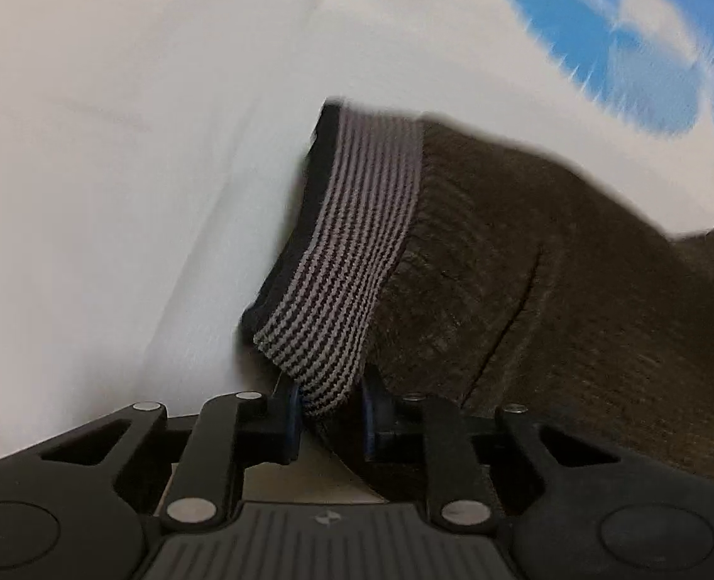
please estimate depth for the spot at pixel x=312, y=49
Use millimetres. 272 millimetres
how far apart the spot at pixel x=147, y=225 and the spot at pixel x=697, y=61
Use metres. 0.621 metres
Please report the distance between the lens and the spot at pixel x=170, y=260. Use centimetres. 22.6 centimetres
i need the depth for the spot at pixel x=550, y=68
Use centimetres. 32.6 centimetres
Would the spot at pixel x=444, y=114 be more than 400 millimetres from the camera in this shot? no
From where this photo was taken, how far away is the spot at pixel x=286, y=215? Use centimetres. 24.5 centimetres
